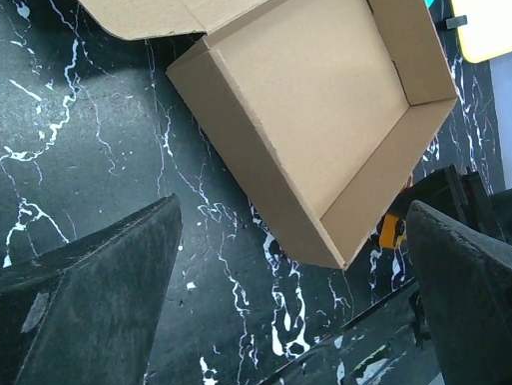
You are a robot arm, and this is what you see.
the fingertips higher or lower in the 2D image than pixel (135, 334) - Higher
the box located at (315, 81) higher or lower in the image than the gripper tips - Higher
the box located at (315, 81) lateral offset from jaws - Right 1.9 centimeters
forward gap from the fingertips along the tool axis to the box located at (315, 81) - 21.1 centimeters
